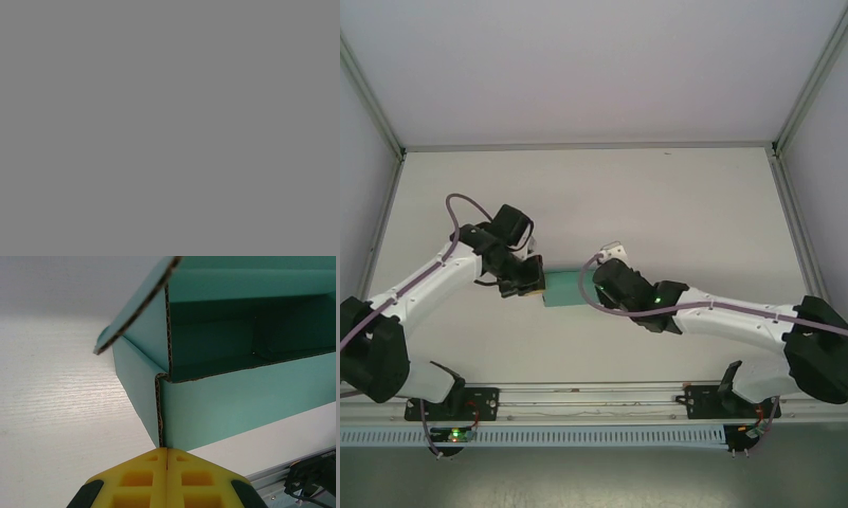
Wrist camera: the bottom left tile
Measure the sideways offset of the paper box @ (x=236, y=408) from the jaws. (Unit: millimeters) right by 30 millimetres
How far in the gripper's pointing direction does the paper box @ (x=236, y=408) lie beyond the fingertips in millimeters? around 11 millimetres
